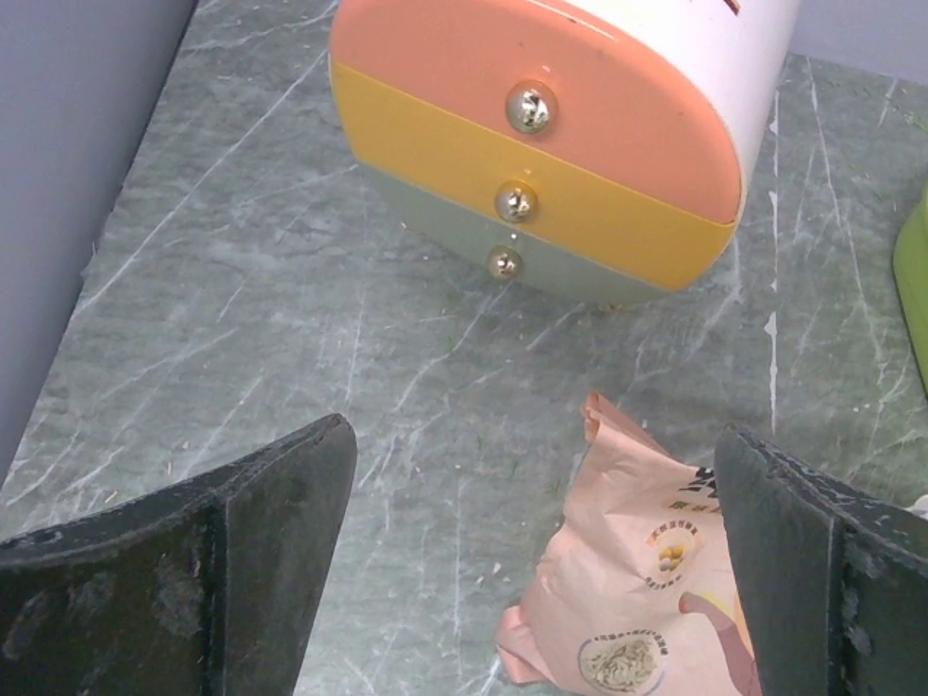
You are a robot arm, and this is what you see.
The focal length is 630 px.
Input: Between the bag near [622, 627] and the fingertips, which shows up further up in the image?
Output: the fingertips
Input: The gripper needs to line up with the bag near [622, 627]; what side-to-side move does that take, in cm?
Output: 3.9 right
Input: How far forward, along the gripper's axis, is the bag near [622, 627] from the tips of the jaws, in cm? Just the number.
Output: 1.5
